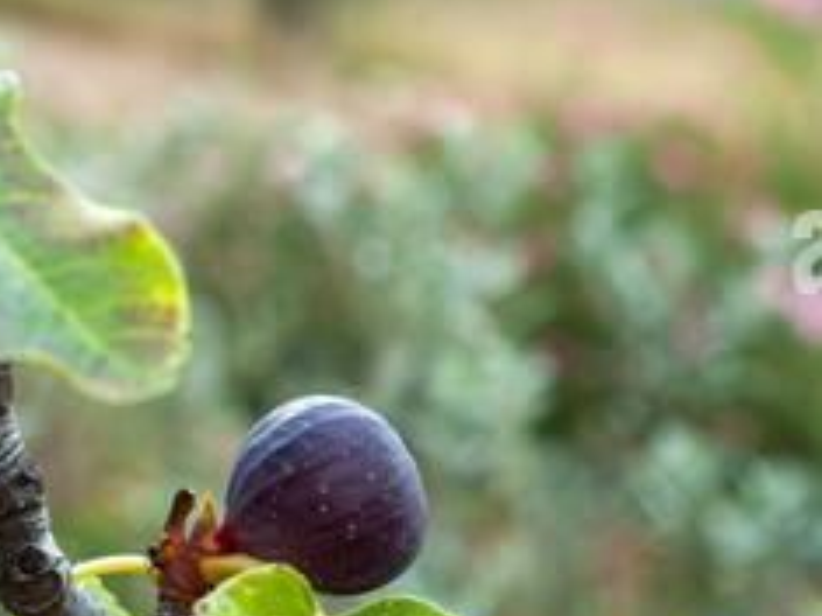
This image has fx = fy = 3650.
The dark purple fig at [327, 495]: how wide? The dark purple fig at [327, 495]: about 4.0 cm.
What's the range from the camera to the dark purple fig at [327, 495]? Around 72.6 cm.
